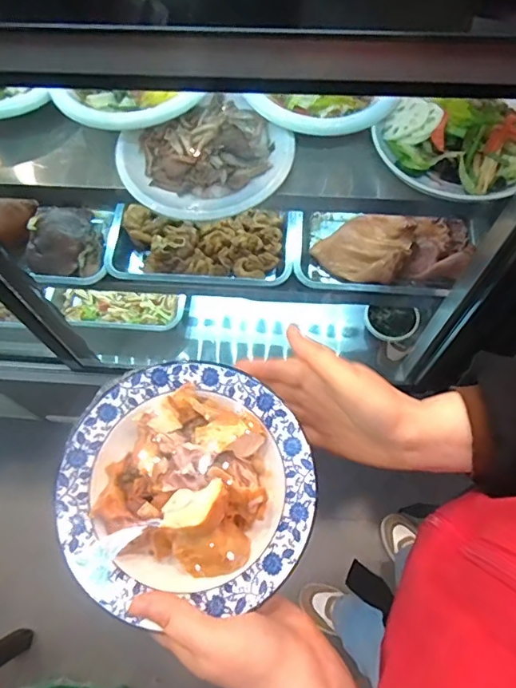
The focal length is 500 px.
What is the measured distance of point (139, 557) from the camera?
1.109 feet

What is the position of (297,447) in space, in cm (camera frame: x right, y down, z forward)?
(2.8, 7.2, 34.7)

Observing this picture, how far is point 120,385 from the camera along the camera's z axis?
359 mm

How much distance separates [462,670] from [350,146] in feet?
1.958

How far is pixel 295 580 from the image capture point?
117.6 centimetres

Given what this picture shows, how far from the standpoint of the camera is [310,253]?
2.703ft

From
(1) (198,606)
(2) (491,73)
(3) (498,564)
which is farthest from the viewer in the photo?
(2) (491,73)

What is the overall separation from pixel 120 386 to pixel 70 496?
0.080 metres

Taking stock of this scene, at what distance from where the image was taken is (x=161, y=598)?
306 millimetres

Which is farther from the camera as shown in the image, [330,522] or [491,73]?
[330,522]

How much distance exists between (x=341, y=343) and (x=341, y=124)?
1.751 ft

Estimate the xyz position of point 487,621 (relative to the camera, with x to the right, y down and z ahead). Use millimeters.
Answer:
(100, 120, 216)

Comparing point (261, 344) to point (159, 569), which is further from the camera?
point (261, 344)

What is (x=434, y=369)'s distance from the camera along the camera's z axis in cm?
95.0

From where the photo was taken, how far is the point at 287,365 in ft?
1.286

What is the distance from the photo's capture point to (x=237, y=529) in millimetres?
344

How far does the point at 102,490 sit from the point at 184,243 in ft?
1.709

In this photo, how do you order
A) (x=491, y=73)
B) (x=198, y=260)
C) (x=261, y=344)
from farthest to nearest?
(x=261, y=344), (x=198, y=260), (x=491, y=73)

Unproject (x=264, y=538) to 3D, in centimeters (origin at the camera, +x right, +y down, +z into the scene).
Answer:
(0.5, 13.3, 34.0)

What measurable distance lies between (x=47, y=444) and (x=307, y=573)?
0.725 m

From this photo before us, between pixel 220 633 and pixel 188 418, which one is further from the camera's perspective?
pixel 188 418

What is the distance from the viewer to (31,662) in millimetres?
1205

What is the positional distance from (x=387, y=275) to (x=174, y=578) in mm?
576
